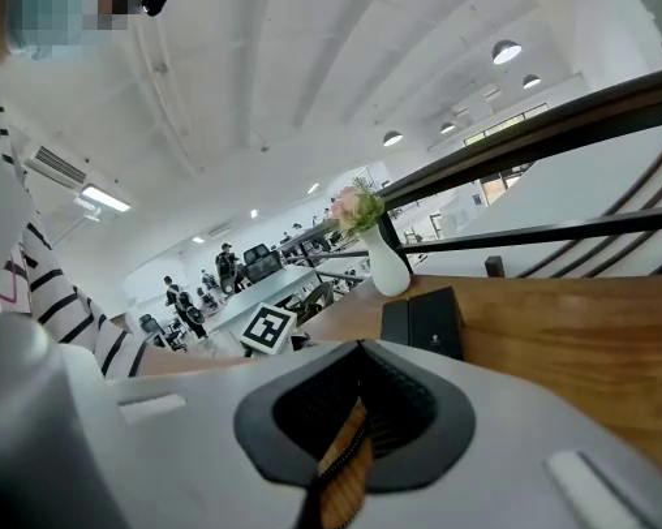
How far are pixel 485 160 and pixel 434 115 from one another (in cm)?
702.0

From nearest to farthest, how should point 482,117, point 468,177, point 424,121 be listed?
point 468,177 → point 482,117 → point 424,121

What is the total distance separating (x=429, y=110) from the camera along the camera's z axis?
14.402ft

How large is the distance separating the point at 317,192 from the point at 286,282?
419.4 cm

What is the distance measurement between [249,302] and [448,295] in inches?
72.41

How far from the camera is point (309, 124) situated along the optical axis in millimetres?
4529

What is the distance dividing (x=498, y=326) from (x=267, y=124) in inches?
213.30

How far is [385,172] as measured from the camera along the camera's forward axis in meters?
5.423

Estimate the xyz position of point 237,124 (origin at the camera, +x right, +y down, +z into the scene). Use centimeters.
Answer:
(-217.3, -301.5, 364.6)

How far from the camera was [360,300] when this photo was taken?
67.5 cm

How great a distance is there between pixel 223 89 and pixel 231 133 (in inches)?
51.72

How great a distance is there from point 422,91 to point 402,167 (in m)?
2.356

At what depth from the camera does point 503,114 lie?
131.41 inches

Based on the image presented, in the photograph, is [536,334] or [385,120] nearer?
[536,334]

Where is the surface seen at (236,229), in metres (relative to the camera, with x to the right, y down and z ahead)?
(-2.681, -0.931, 5.380)

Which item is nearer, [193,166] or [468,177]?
[468,177]

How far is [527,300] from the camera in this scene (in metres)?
0.292

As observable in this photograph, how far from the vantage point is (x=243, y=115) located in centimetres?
344.8

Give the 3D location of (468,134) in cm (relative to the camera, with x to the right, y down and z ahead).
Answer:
(422.6, -407.9, 449.7)

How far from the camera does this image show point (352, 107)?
429.1 cm

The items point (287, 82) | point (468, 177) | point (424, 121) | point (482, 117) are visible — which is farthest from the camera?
point (424, 121)

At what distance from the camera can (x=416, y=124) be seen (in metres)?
5.026

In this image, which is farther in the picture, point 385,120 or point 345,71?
point 385,120
